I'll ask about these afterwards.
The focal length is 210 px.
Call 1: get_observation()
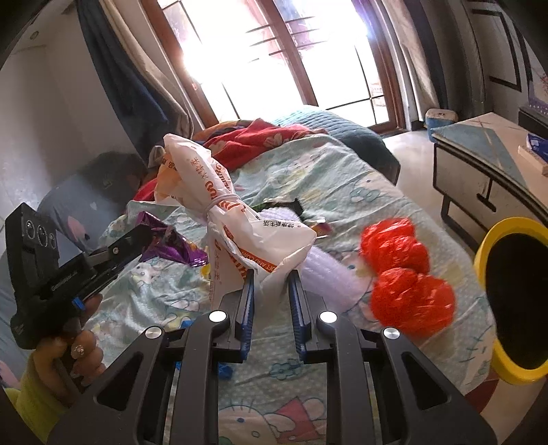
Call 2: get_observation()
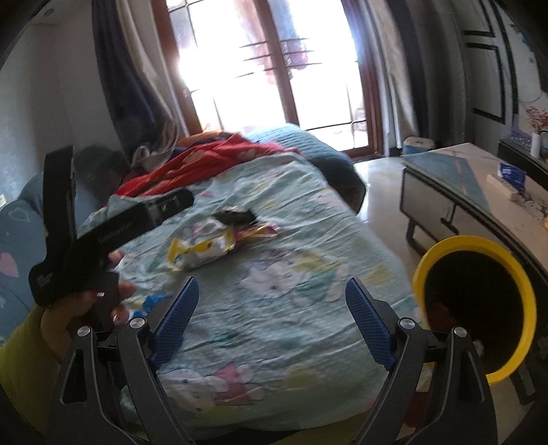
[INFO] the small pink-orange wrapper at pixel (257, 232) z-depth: 0.30 m
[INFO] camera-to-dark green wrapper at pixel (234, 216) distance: 0.33 m
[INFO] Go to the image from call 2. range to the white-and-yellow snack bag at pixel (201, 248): 0.29 m
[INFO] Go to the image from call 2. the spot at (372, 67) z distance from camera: 1.36 m
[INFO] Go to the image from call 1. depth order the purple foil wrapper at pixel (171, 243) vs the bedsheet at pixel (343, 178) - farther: The bedsheet
